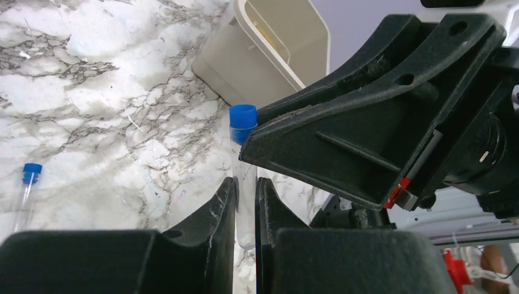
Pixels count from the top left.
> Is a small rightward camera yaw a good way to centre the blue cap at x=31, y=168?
no
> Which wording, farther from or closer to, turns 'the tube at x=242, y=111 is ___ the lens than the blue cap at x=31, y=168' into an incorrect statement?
farther from
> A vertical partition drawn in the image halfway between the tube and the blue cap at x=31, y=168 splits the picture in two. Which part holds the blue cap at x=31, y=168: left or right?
left
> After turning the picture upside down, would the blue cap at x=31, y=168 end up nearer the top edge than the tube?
yes
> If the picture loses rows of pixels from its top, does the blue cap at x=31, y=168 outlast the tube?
yes
